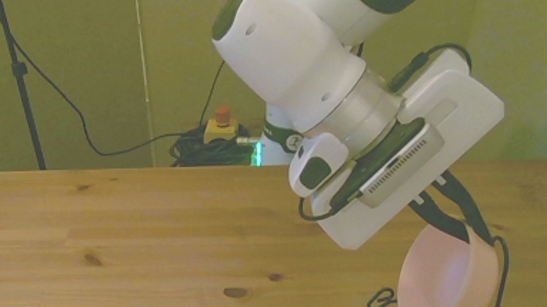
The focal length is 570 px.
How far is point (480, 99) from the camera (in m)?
0.50
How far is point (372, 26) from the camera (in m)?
0.52
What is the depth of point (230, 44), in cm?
49.2
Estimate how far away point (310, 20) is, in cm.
48.7
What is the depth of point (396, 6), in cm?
49.5
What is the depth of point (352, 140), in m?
0.50
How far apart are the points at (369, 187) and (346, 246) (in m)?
0.06
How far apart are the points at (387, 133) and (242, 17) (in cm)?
16.6
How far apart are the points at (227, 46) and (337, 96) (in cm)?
10.5
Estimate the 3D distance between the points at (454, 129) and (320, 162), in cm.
12.4
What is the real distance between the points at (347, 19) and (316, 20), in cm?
3.9
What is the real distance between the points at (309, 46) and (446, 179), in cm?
18.7
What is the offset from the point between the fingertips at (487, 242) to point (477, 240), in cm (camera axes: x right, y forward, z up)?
-1.5, -1.1, 0.2
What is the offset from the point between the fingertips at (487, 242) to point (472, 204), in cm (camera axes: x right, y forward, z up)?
-2.7, -2.4, 3.7
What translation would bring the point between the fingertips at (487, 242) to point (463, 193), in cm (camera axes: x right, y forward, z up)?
-3.6, -2.7, 4.8
